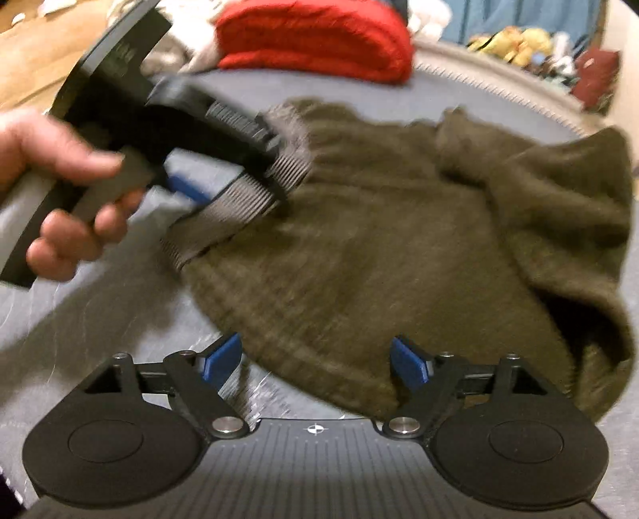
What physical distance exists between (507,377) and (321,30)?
0.87m

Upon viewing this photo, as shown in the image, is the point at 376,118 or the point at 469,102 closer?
the point at 376,118

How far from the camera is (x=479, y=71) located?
91.9 centimetres

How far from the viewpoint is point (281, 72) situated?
2.581ft

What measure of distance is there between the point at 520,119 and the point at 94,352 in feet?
3.67

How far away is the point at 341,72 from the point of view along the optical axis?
71.7 cm

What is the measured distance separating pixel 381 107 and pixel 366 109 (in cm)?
4.8

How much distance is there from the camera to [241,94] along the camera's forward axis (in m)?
0.63

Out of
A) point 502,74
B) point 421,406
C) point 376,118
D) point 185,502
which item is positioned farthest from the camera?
point 502,74

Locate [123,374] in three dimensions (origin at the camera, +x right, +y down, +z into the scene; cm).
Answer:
(-5.9, 3.1, 7.3)

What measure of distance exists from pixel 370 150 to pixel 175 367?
25.9cm

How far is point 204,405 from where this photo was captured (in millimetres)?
65

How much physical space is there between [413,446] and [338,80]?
896 millimetres

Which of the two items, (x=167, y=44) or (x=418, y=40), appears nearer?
(x=167, y=44)

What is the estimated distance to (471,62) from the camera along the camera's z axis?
907 millimetres

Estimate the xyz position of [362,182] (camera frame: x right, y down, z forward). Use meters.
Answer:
(0.039, -0.079, 0.257)

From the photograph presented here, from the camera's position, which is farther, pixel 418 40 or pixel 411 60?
pixel 418 40

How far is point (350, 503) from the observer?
37 mm

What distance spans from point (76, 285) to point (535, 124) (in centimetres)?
117.6

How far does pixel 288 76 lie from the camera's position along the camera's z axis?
75.6 cm

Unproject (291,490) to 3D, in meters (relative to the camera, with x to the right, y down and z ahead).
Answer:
(-0.004, 0.037, 0.041)

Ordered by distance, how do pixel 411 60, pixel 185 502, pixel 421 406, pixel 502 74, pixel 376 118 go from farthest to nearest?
pixel 502 74 > pixel 411 60 > pixel 376 118 > pixel 421 406 > pixel 185 502

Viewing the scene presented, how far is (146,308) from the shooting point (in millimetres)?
217
